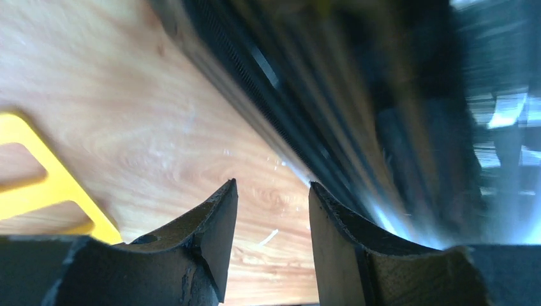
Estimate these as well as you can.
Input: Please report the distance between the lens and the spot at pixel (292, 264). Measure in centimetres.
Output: I'd say 42.3 cm.
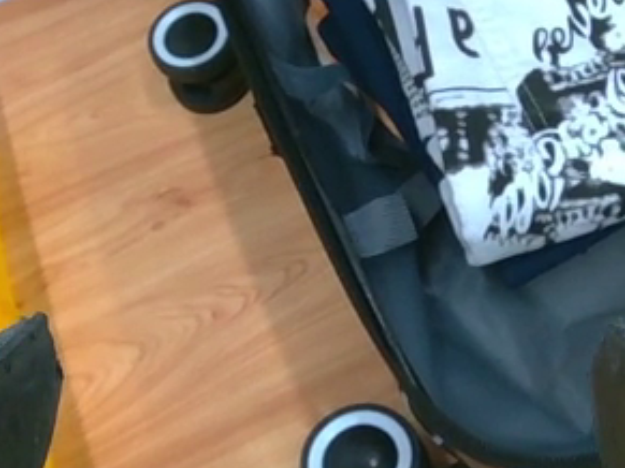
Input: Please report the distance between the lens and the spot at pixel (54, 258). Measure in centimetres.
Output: I'd say 55.1 cm.
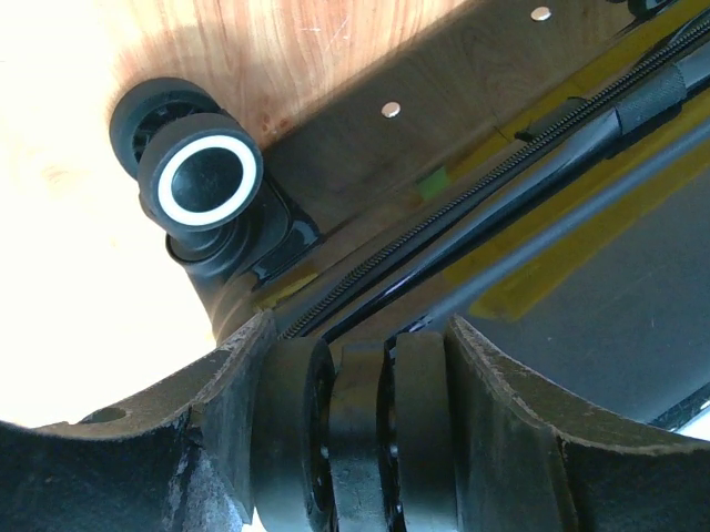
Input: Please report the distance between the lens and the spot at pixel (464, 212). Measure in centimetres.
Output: I'd say 18.8 cm.
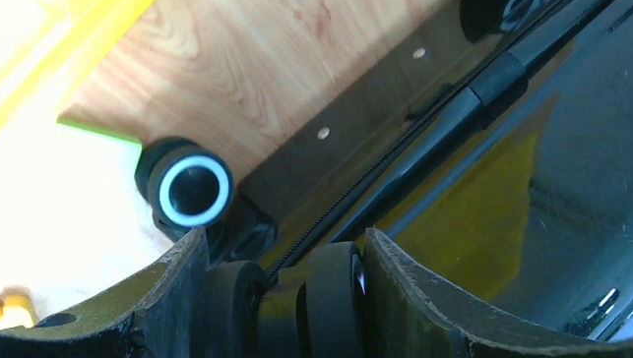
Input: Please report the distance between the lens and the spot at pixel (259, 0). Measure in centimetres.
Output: I'd say 29.1 cm.
